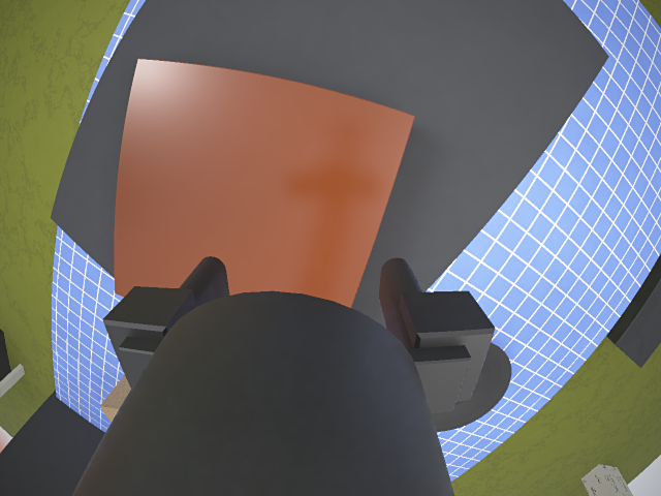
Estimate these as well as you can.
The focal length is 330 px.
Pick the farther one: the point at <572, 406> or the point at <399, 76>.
point at <572, 406>
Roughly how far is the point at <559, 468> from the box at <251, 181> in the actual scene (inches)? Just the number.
108.6
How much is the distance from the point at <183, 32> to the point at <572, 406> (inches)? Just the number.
86.0
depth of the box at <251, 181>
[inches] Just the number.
9.1
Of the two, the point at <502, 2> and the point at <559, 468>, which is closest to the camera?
point at <502, 2>
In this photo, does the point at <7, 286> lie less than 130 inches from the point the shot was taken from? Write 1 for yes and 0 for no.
1
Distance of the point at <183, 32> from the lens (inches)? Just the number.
9.1
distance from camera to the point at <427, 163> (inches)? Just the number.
10.3
